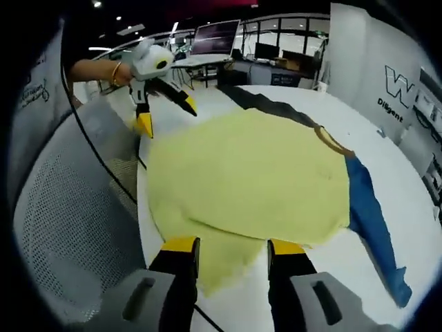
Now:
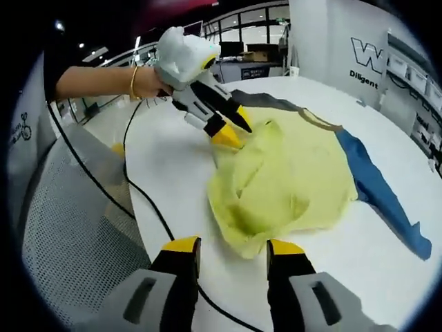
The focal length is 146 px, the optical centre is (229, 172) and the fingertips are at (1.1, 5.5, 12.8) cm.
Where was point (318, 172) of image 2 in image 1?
[315, 191]
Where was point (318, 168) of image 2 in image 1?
[317, 187]
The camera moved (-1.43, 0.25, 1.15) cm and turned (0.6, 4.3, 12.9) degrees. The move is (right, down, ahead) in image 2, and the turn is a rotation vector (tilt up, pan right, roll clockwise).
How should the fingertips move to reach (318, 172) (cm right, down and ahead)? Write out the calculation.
In image 1: (315, 191)
Lens distortion: noticeable, but triangulation still works here
Without the rotation = (315, 191) rotated by (-0.6, -4.3, -12.9) degrees = (303, 174)
Parallax in x = 303 - 318 = -15 px
Pixels from centre = 303 - 229 = 74 px
Depth = (focal length × move right - pixels from centre × move ahead) / parallax = (146 × (-1.43) - 74 × 1.15) / (-15) = (-208.78 - 85.1) / (-15) = -293.88 / (-15) = 19.6 cm
Right of the camera ≈ 13.7 cm
Down from the camera ≈ -0.1 cm
Offset = (right, down, depth) - fingertips = (13.7, -0.1, 19.6) - (1.1, 5.5, 12.8) = (12.6, -5.6, 6.8) cm
Would the fingertips close on that exact spot? no
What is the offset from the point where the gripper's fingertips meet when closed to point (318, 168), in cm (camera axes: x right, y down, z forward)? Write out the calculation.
In image 1: (317, 187)
Lens distortion: noticeable, but triangulation still works here
Without the rotation = (317, 187) rotated by (-0.6, -4.3, -12.9) degrees = (304, 170)
Parallax in x = 304 - 318 = -14 px
Pixels from centre = 304 - 229 = 75 px
Depth = (focal length × move right - pixels from centre × move ahead) / parallax = (146 × (-1.43) - 75 × 1.15) / (-14) = (-208.78 - 86.25) / (-14) = -295.03 / (-14) = 21.1 cm
Right of the camera ≈ 14.9 cm
Down from the camera ≈ -0.8 cm
Offset = (right, down, depth) - fingertips = (14.9, -0.8, 21.1) - (1.1, 5.5, 12.8) = (13.8, -6.3, 8.3) cm
Would the fingertips close on that exact spot? no
